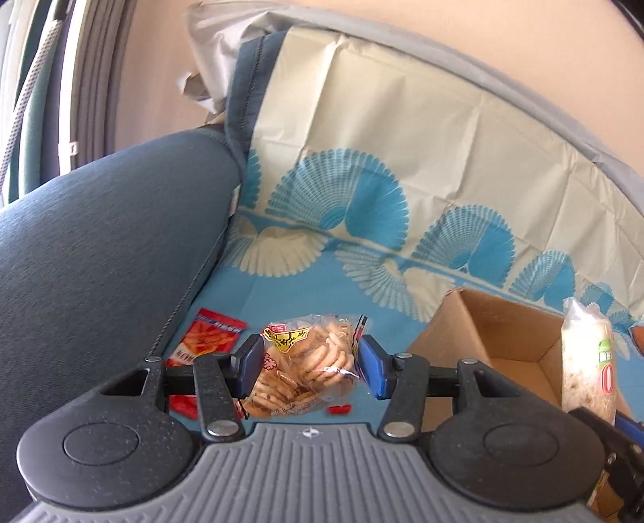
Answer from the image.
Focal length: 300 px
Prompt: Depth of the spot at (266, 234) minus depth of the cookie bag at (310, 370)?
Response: Just about 40.5 cm.

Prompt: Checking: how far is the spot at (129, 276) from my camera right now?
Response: About 20.2 cm from the camera.

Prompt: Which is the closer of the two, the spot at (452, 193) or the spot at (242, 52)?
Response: The spot at (242, 52) is closer to the camera.

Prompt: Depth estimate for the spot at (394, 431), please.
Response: Around 6.0 cm.

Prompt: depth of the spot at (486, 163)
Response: Roughly 50.9 cm from the viewpoint.

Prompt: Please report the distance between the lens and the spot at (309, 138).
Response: Its depth is about 48.0 cm.

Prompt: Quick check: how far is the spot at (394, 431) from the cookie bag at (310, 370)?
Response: Approximately 7.9 cm.

